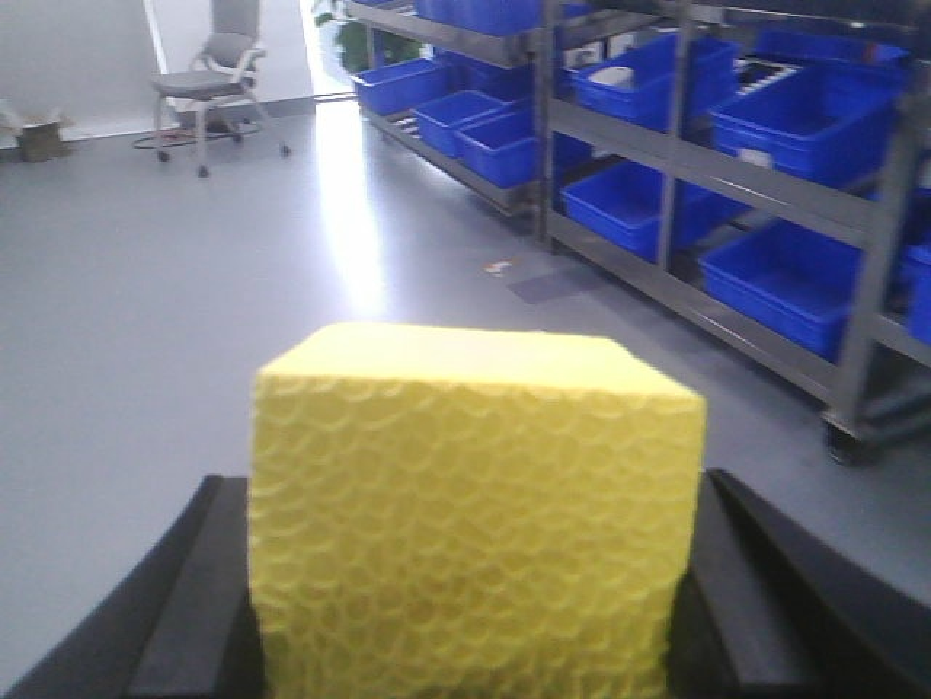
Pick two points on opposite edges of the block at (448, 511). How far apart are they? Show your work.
Real size ≈ 5.3 cm
Endpoints: (249, 511), (694, 511)
Size in the image = 694 - 249 = 445 px
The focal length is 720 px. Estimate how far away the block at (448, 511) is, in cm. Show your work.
Depth = focal length · real size / size in the image = 720 · 5.3 / 445 = 8.6 cm
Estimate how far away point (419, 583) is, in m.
0.084
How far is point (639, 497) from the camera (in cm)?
8.5
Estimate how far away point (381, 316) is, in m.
2.380
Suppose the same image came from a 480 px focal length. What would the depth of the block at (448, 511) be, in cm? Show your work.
Depth = focal length · real size / size in the image = 480 · 5.3 / 445 = 5.7 cm
